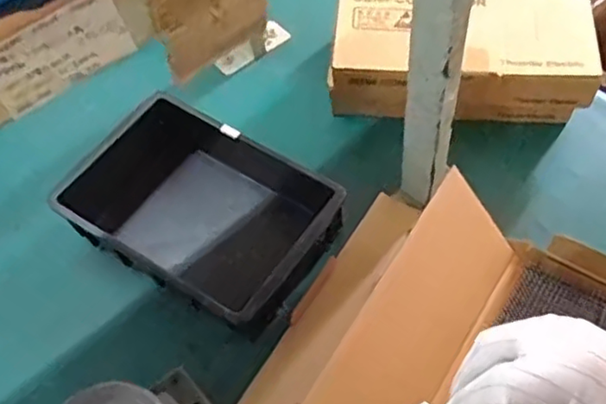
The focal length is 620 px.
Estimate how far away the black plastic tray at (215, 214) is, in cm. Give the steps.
Edge pixels: (98, 146), (311, 269)
Real size ≈ 29.8 cm
Size in pixels = sqrt((311 - 98)^2 + (269 - 146)^2) = 246 px
Depth = focal length * real size / size in pixels = 620 * 29.8 / 246 = 75.1 cm
